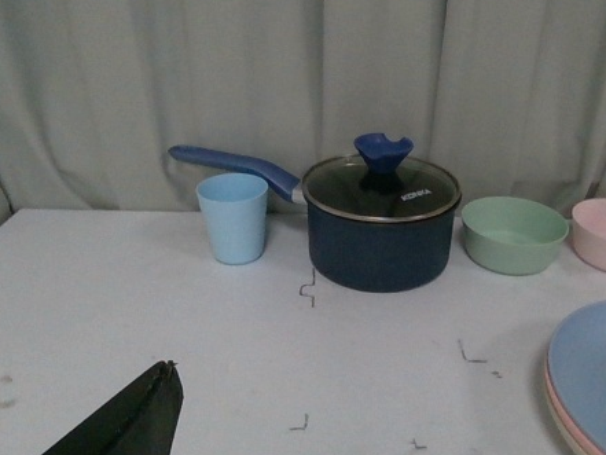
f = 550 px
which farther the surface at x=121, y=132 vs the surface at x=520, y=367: surface at x=121, y=132
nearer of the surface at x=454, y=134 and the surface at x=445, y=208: surface at x=445, y=208
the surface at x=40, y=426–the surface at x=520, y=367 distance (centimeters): 39
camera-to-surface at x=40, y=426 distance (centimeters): 43
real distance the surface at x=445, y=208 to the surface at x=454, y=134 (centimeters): 13
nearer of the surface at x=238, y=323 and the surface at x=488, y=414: surface at x=488, y=414
